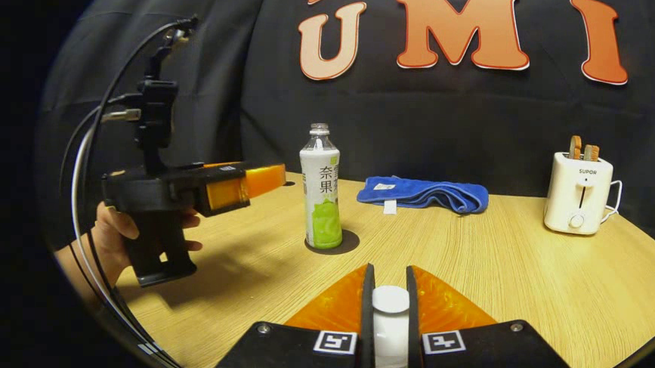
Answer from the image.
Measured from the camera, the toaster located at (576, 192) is 9.9 inches away.
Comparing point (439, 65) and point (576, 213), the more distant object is point (439, 65).
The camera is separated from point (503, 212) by 17.8 inches.
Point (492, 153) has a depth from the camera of 20.3 inches.
